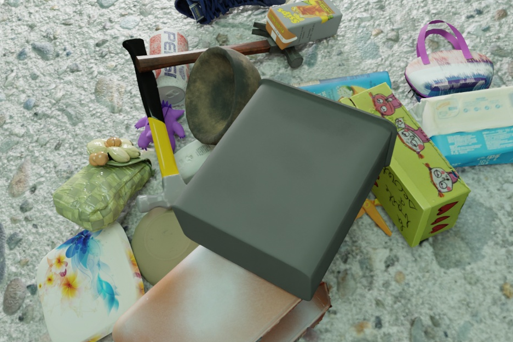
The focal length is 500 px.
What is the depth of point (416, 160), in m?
0.71
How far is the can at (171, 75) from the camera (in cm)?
96.4
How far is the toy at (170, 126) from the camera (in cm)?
92.3
